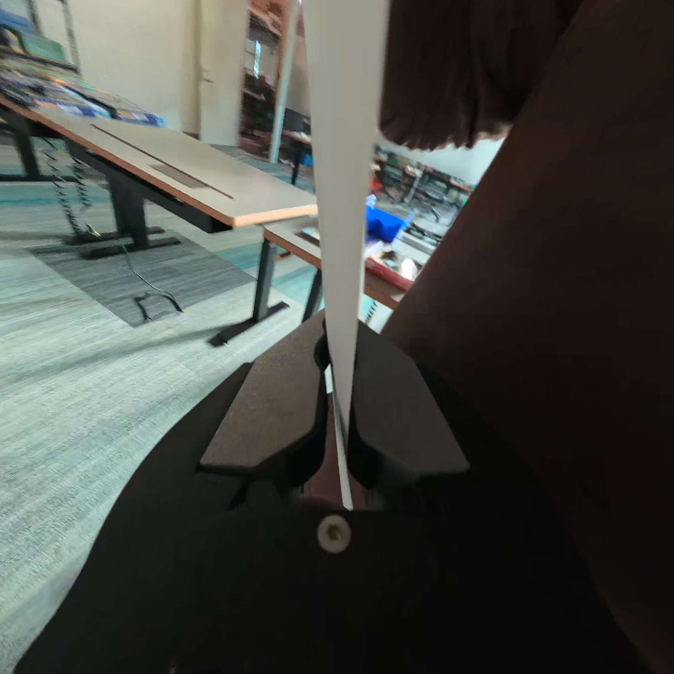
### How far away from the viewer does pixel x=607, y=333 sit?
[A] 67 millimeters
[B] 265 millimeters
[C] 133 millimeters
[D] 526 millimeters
[C] 133 millimeters

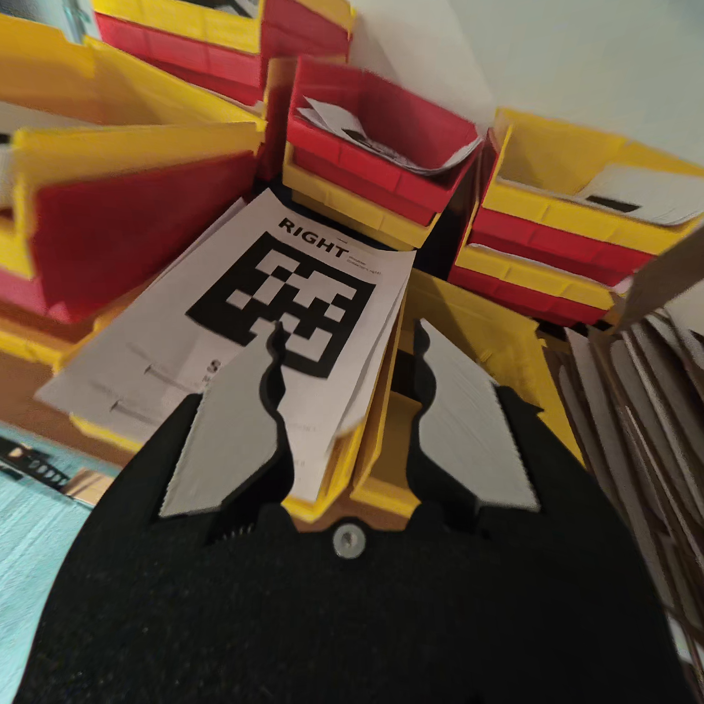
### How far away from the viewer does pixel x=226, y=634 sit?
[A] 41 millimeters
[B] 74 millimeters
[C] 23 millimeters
[A] 41 millimeters

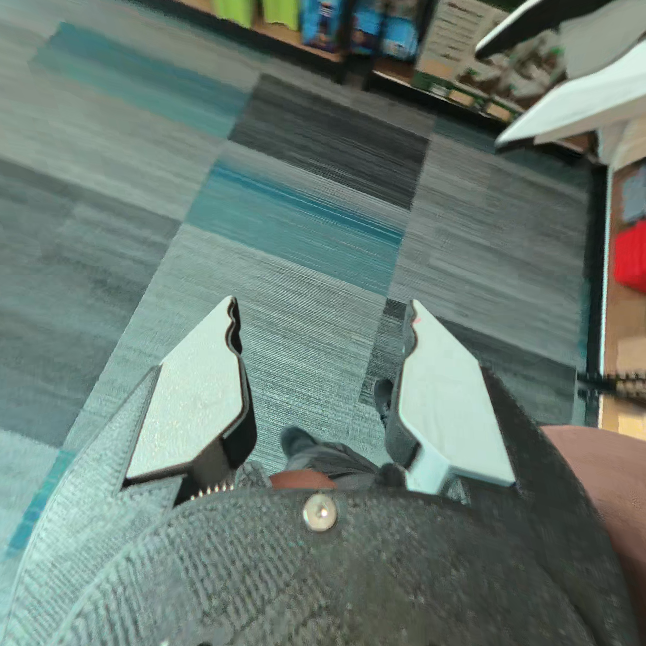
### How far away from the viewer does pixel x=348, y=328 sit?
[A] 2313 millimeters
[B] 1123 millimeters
[B] 1123 millimeters

